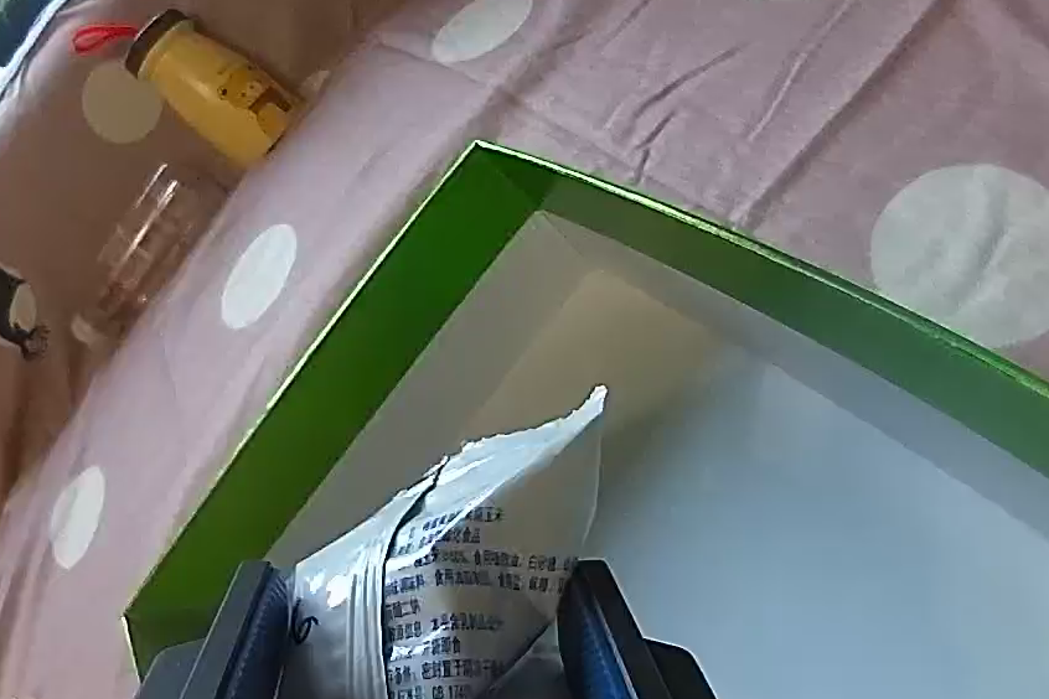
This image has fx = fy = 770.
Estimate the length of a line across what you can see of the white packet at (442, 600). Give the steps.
Real span: about 3.1 cm
Edges: (356, 527), (515, 662)
Span in the image = sqrt((515 - 356)^2 + (662 - 527)^2) = 209 px
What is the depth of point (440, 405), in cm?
28.4
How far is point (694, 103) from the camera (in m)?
0.278
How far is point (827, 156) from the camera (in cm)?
22.7
